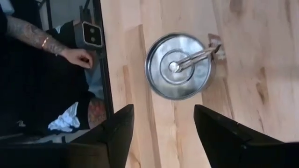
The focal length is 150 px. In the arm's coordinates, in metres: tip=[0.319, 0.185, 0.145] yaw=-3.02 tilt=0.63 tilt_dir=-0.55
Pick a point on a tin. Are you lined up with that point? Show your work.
Tin: at (177, 66)
Where the gripper would land if it went straight down: (205, 97)
Gap right in the image ≈ -0.012 m
Gap up in the image ≈ 0.040 m
Image right, in the arm's axes = (cos(yaw), sin(yaw)) = (cos(-3.02), sin(-3.02)) = (-0.993, -0.121)
Image up, in the arm's axes = (-sin(yaw), cos(yaw)) = (0.121, -0.993)
Move = gap right · image right + gap up · image up = -0.012 · (-0.993, -0.121) + 0.040 · (0.121, -0.993) = (0.017, -0.038) m
Goal = tip + move = (0.319, 0.185) + (0.017, -0.038) = (0.336, 0.147) m
Length of the move = √(0.017² + (-0.038)²) = 0.042 m
Lined up (within 0.02 m)? 0.042 ≥ 0.02, so no
